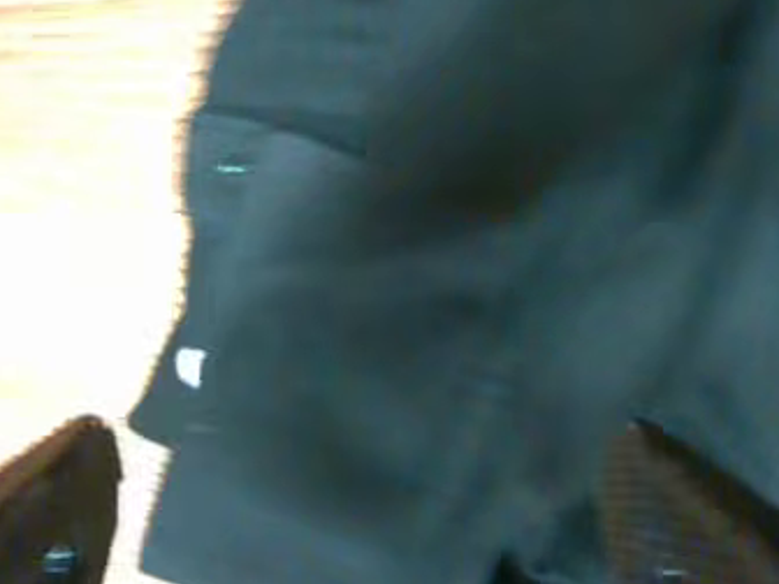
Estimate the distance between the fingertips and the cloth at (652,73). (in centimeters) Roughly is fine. 13
